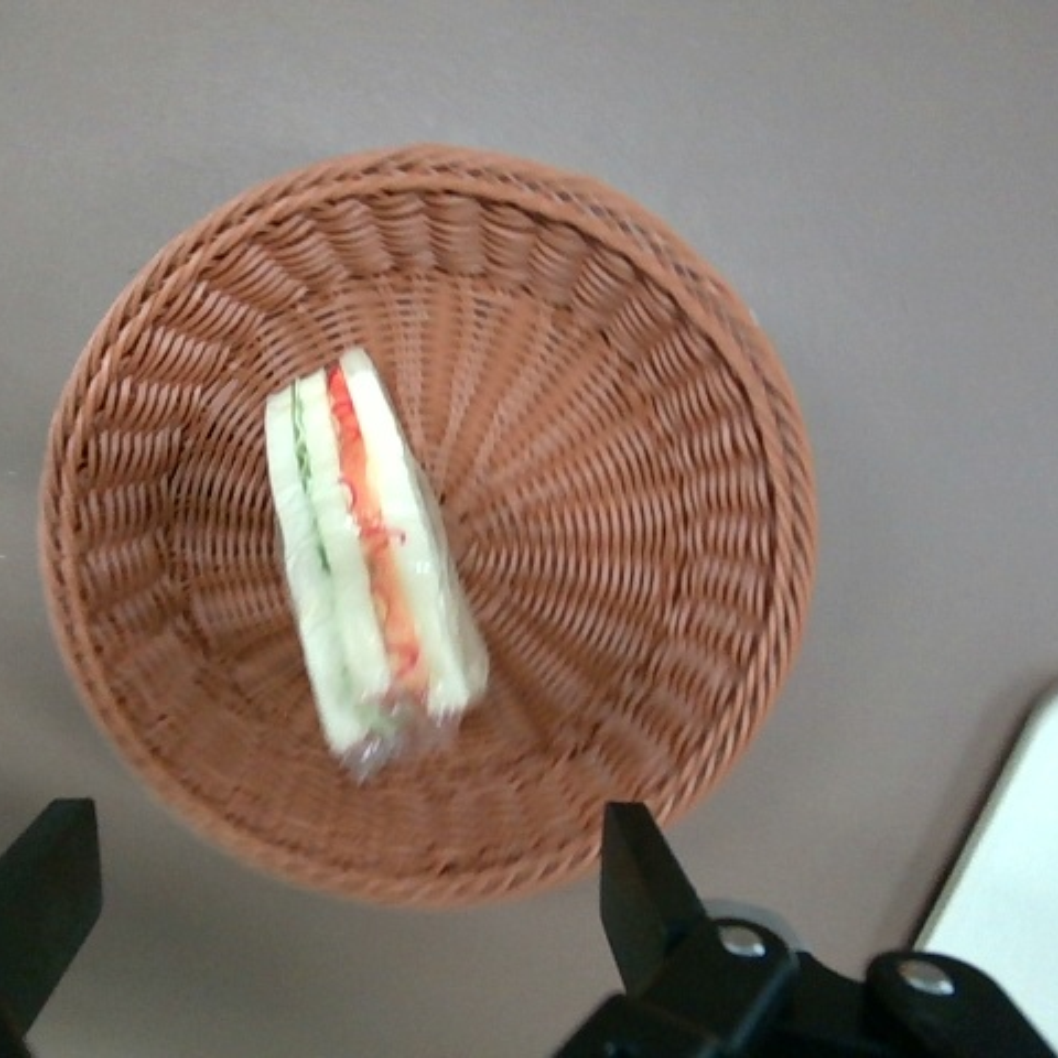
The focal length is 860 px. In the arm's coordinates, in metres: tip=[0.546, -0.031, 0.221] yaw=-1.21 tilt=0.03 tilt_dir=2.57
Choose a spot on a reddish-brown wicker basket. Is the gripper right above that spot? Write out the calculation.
Reddish-brown wicker basket: at (635, 439)
Where the gripper would land: (387, 649)
Error right in the image ≈ 0.098 m
Error up in the image ≈ 0.057 m
Image right, in the arm's axes = (cos(yaw), sin(yaw)) = (cos(-1.21), sin(-1.21)) = (0.353, -0.936)
Image up, in the arm's axes = (-sin(yaw), cos(yaw)) = (0.936, 0.353)
Move = error right × image right + error up × image up = 0.098 × (0.353, -0.936) + 0.057 × (0.936, 0.353) = (0.088, -0.072) m
Target = tip + move = (0.546, -0.031) + (0.088, -0.072) = (0.634, -0.103) m
Distance to move = √(0.088² + (-0.072)²) = 0.114 m
Lined up (within 0.02 m)? 0.114 ≥ 0.02, so no
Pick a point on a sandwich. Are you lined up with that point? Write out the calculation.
Sandwich: at (362, 565)
Where the gripper would land: (387, 649)
Error right in the image ≈ -0.009 m
Error up in the image ≈ 0.022 m
Image right, in the arm's axes = (cos(yaw), sin(yaw)) = (cos(-1.21), sin(-1.21)) = (0.353, -0.936)
Image up, in the arm's axes = (-sin(yaw), cos(yaw)) = (0.936, 0.353)
Move = error right × image right + error up × image up = -0.009 × (0.353, -0.936) + 0.022 × (0.936, 0.353) = (0.017, 0.016) m
Target = tip + move = (0.546, -0.031) + (0.017, 0.016) = (0.563, -0.015) m
Distance to move = √(0.017² + 0.016²) = 0.023 m
Lined up (within 0.02 m)? 0.023 ≥ 0.02, so no
